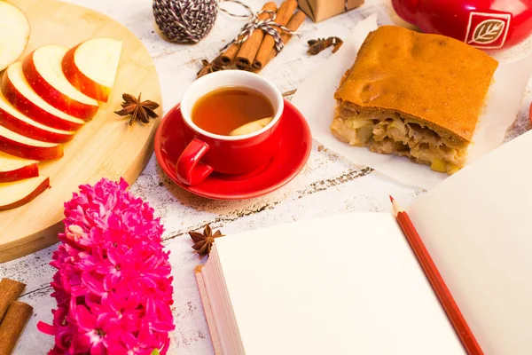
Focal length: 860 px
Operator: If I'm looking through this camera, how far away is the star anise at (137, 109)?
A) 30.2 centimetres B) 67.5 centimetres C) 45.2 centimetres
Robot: B
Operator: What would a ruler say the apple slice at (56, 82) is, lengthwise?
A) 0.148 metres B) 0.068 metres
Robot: B
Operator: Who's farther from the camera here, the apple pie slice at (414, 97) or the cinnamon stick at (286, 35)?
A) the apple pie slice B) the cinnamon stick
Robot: B
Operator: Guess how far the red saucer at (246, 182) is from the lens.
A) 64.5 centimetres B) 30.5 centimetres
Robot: A
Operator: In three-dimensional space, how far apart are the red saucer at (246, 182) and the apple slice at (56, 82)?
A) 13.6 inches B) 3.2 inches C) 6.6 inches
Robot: C
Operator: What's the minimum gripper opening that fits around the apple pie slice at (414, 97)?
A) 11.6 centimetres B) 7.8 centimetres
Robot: A
